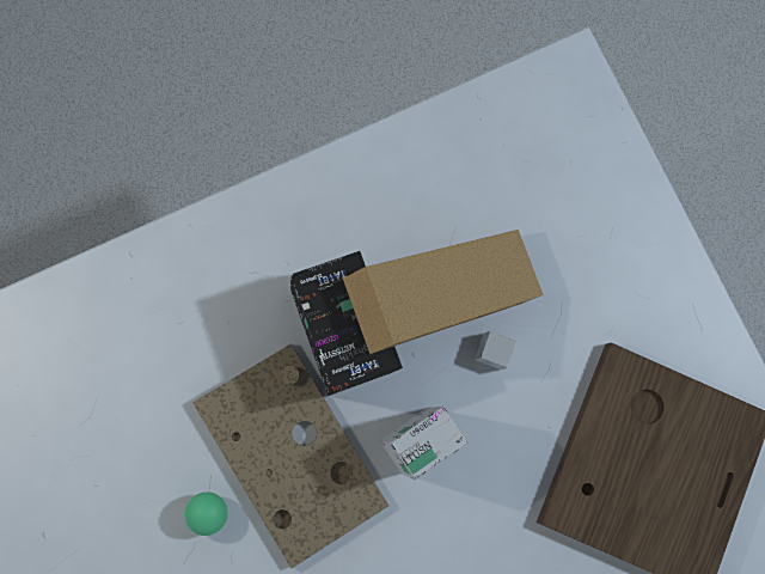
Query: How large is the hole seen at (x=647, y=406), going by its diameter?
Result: 3.4 cm
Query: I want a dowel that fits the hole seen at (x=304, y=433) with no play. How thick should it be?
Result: 2.4 cm
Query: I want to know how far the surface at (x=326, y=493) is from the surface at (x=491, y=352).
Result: 20.8 cm
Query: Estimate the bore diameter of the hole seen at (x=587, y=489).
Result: 1.2 cm
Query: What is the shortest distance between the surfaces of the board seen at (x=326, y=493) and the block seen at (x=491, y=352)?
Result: 14.8 cm
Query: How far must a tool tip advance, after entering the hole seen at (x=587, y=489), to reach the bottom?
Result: 1.4 cm
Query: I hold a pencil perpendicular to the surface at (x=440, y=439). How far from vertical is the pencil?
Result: 0 degrees
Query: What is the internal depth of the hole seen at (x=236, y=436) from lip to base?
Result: 0.6 cm
